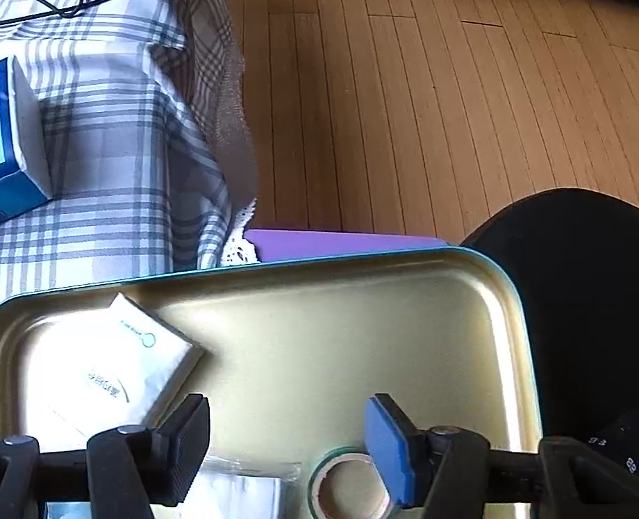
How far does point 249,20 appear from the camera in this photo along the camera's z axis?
2.886 ft

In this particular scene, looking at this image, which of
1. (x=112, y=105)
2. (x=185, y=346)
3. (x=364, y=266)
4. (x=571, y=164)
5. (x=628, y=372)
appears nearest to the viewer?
(x=185, y=346)

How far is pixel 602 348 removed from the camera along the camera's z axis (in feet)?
1.338

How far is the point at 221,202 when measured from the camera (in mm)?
392

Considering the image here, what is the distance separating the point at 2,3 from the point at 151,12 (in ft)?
0.502

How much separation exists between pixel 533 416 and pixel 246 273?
0.538 feet

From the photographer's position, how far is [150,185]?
1.071 ft

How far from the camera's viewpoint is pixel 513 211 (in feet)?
1.479

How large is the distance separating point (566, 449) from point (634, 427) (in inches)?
14.87

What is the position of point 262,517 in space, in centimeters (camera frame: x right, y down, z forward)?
(-2.6, 12.3, 22.6)

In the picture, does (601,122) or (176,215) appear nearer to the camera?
(176,215)

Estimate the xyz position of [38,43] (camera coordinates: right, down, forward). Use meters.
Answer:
(-0.212, -0.170, 0.332)

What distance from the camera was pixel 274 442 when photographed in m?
0.254

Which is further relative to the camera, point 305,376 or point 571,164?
point 571,164

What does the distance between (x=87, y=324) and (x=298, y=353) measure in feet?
0.393

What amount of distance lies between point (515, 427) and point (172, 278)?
0.197 metres

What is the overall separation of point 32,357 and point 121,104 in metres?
0.186

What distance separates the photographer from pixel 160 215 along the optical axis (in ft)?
1.063

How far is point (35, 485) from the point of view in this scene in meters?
0.072

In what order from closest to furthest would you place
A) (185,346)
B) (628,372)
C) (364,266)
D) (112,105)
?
1. (185,346)
2. (364,266)
3. (112,105)
4. (628,372)

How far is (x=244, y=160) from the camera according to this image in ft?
1.908

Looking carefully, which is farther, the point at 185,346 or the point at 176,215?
the point at 176,215

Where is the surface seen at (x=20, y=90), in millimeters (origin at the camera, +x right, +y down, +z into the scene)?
(-190, -112, 282)
